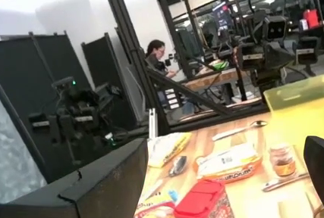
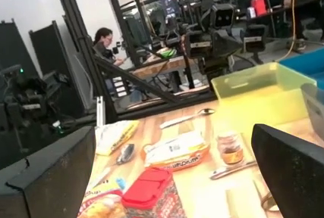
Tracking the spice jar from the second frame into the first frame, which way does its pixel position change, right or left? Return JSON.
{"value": "right"}

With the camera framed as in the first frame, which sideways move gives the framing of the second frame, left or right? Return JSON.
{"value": "right"}

